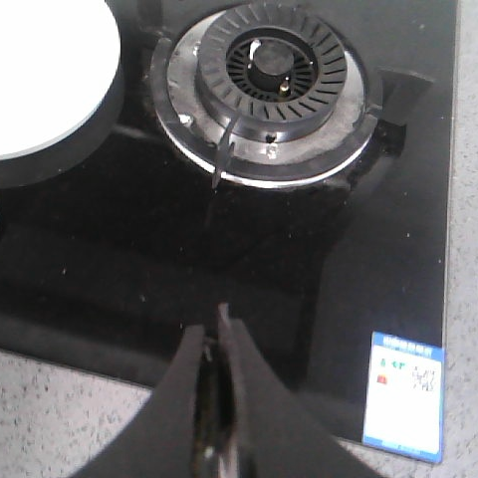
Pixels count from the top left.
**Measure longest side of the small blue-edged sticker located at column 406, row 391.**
Around 2.7 in long.

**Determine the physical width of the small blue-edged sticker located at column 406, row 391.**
My estimate is 1.8 in.

